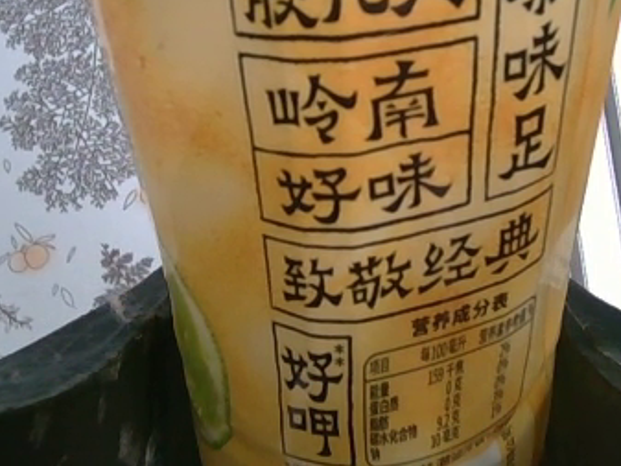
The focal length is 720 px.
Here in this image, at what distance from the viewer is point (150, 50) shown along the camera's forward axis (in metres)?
0.064

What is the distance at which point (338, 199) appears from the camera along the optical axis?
0.066 metres

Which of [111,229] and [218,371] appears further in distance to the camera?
[111,229]

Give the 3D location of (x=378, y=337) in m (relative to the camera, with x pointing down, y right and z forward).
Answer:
(0.011, 0.007, 0.075)

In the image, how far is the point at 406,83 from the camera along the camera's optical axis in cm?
5.9

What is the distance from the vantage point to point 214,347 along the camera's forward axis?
8.5cm

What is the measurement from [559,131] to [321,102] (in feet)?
0.083

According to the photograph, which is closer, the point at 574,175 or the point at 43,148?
the point at 574,175

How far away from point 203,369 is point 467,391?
31 mm

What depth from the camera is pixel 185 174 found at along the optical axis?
70 millimetres

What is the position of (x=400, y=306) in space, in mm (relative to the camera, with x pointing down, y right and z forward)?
(7, 9, 74)

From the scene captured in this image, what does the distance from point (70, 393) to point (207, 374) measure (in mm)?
19

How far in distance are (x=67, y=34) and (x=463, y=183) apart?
29.4 cm

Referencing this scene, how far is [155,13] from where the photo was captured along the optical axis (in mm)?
61

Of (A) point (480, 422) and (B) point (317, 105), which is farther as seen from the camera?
(A) point (480, 422)

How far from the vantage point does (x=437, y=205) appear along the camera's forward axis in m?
0.068

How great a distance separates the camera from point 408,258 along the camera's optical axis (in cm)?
7.0
